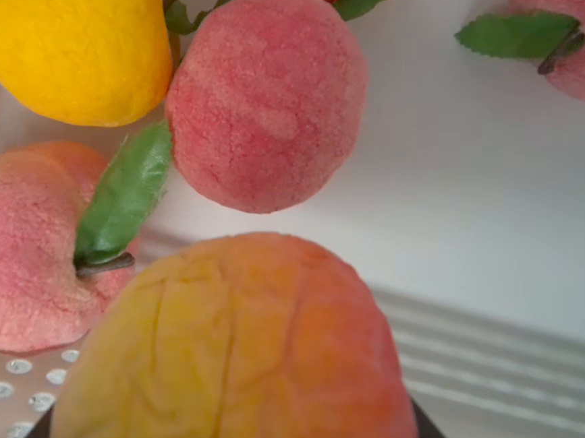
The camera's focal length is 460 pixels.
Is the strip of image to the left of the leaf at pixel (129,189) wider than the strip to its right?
No
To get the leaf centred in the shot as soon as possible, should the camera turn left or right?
Left
